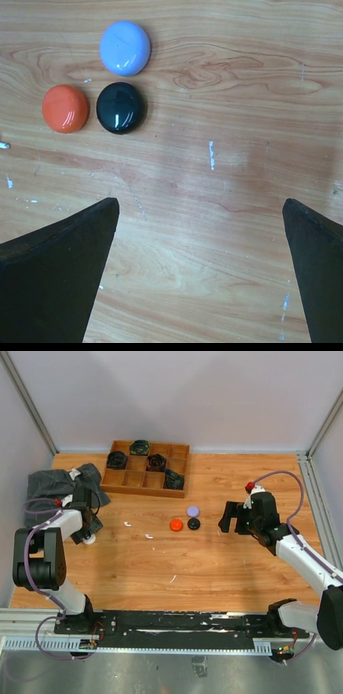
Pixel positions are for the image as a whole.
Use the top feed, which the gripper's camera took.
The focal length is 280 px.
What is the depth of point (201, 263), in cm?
26.0
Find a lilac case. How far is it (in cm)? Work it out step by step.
Position in the image: (126, 48)
Endpoints: (125, 21), (125, 76)
Size in the image = 76 - 21 = 55 px
Physical size: about 4.8 cm
Distance from the camera = focal length * physical size / size in the image = 280 * 4.8 / 55 = 24.4 cm
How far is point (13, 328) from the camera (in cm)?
7.3
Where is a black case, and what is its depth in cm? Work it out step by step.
Position in the image: (122, 107)
Endpoints: (120, 82), (120, 133)
Size in the image = 133 - 82 = 51 px
Physical size: about 4.7 cm
Distance from the camera = focal length * physical size / size in the image = 280 * 4.7 / 51 = 25.8 cm
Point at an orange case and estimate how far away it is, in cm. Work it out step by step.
Position in the image: (66, 107)
Endpoints: (41, 108), (89, 108)
Size in the image = 89 - 41 = 48 px
Physical size: about 4.9 cm
Distance from the camera = focal length * physical size / size in the image = 280 * 4.9 / 48 = 28.6 cm
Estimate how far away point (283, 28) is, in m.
0.230
